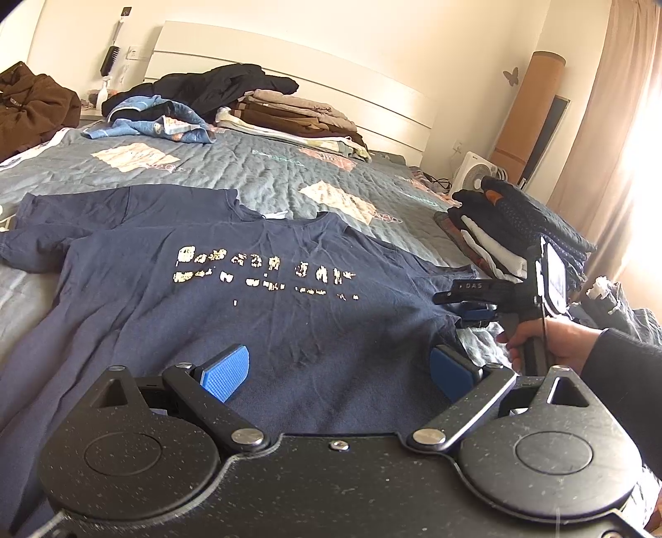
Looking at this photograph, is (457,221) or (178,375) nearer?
(178,375)

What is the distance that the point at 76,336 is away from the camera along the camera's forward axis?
0.188m

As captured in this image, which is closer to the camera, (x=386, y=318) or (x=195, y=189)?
(x=386, y=318)

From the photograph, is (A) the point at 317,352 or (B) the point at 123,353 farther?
(A) the point at 317,352

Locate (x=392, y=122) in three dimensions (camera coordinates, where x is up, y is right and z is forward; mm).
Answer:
(903, 322, 1695)

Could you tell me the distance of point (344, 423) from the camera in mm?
241

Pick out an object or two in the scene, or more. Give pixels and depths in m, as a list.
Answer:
- white headboard (290, 54): 1.365 m
- black garment (224, 83): 1.044 m
- navy T-shirt (232, 306): 0.312 m
- blue-grey quilted bed (257, 166): 0.803 m

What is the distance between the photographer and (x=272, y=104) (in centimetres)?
115.0

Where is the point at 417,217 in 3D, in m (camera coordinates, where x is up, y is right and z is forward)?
(0.163, 0.235, 0.897)

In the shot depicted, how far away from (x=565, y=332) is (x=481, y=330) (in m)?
0.187

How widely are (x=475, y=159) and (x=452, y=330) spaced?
161.8 centimetres

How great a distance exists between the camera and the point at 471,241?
2.597 feet

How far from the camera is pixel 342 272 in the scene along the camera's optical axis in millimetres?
445

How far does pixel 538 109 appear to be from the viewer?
1528mm

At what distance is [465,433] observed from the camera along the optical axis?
0.213 ft

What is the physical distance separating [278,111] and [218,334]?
117.3cm

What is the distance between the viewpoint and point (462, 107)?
1.768 metres

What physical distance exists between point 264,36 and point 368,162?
0.933 meters
